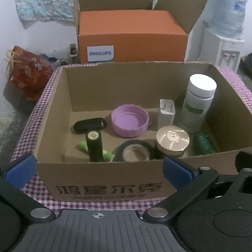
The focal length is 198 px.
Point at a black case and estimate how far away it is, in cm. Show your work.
Location: (89, 124)
Opposite edges: (73, 128), (106, 122)
Apparent size = √((106 - 73)² + (128 - 122)²) = 34 px
Actual size ≈ 6.7 cm
Depth = focal length × actual size / apparent size = 198 × 6.7 / 34 = 39.0 cm
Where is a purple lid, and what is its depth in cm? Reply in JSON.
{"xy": [129, 120], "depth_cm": 38.9}
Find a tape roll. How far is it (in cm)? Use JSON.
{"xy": [134, 152], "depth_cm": 33.6}
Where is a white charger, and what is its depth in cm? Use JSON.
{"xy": [167, 111], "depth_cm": 35.1}
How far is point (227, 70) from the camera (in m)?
0.546
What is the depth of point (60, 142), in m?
0.324
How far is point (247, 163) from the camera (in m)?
0.114
